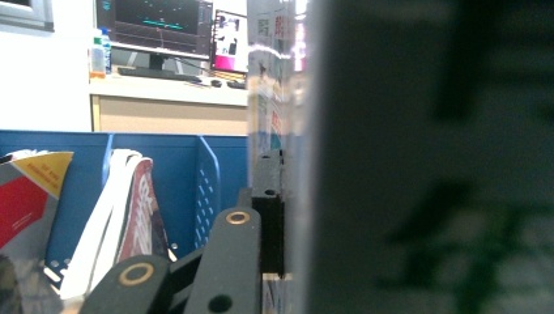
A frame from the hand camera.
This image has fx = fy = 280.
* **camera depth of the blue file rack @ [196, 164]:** 30.9 centimeters
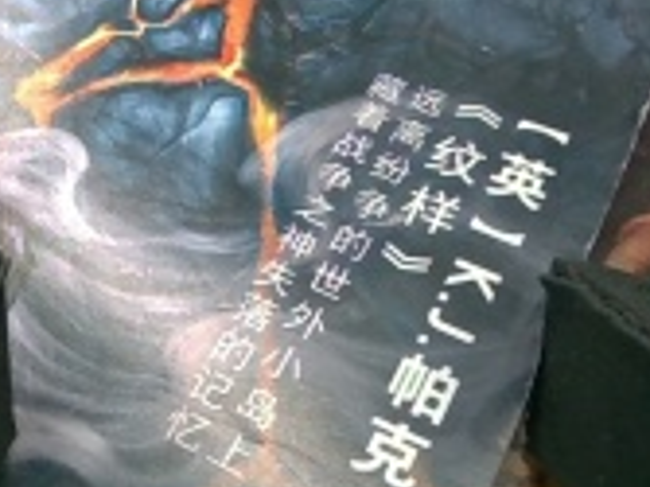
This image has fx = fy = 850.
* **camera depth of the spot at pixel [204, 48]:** 12.1 centimeters
